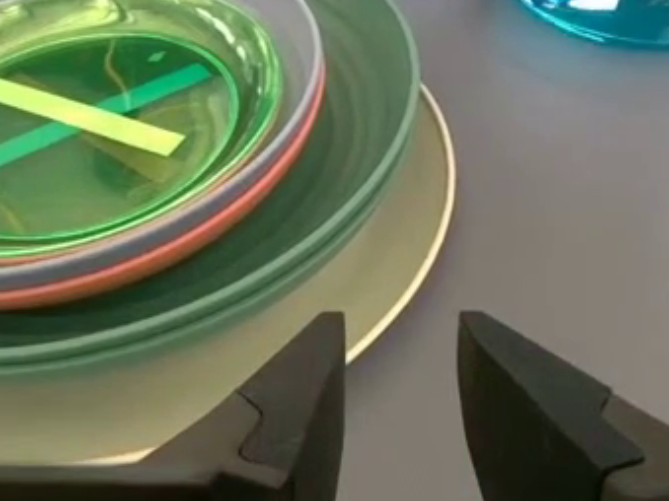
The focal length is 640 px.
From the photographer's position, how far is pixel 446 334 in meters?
0.226

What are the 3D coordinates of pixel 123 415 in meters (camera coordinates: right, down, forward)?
(-0.065, 0.051, 0.199)

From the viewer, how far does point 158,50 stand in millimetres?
257

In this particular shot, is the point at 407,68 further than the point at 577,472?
Yes

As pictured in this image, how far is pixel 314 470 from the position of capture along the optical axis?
0.070m

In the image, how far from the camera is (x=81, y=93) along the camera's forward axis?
24.7 cm

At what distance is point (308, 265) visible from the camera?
18.8cm

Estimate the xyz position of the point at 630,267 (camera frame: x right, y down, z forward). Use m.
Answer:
(0.113, 0.006, 0.243)

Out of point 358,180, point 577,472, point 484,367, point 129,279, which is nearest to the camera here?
point 577,472

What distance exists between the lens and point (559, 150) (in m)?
0.285

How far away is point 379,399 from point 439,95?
0.540 feet

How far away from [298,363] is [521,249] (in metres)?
0.184

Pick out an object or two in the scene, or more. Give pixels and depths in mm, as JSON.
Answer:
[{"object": "bright green plate", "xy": [56, 113], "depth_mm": 240}]

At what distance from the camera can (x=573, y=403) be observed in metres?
0.073

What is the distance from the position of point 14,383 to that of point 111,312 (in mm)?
51

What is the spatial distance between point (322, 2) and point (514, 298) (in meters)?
0.147

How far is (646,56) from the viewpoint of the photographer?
1.095 feet

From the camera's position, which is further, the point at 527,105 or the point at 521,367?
the point at 527,105
